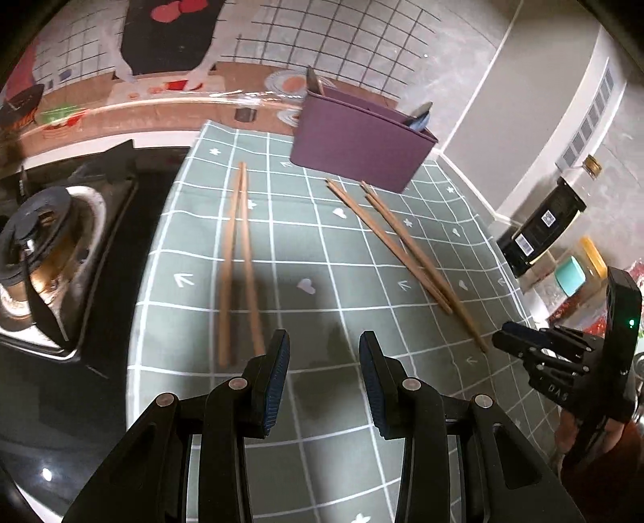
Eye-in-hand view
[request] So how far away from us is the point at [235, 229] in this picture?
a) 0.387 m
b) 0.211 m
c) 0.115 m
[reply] b
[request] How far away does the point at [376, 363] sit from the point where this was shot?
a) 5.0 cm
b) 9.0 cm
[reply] b
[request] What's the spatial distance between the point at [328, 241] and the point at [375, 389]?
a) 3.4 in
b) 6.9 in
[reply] b
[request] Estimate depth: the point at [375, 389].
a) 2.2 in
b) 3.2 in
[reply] b
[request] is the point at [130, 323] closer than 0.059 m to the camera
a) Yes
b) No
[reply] b
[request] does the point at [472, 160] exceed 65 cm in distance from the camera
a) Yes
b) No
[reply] b
